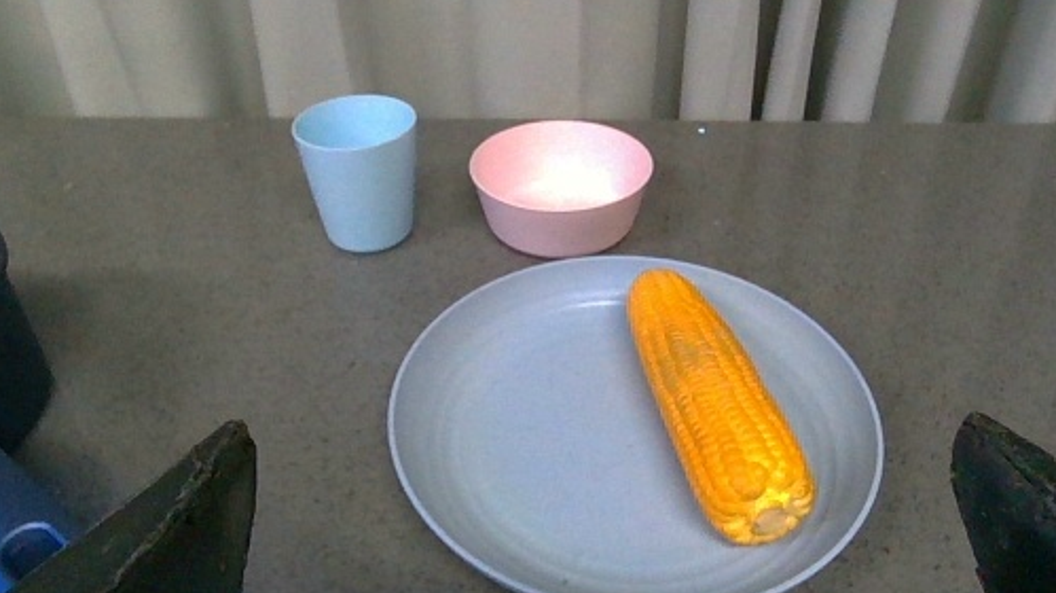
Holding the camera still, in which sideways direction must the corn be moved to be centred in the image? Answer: left
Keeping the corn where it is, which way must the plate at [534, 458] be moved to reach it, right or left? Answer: right
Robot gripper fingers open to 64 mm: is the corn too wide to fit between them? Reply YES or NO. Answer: NO
